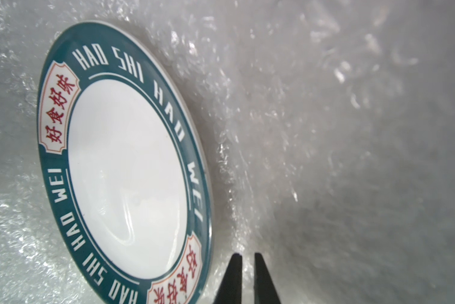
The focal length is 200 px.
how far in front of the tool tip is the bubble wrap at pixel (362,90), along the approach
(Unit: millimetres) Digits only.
12
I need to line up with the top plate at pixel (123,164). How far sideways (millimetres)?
left: 89
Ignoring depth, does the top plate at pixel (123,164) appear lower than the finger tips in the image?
no
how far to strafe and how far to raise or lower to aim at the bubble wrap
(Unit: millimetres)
right: 40 and up: 74
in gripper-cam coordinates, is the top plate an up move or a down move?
up
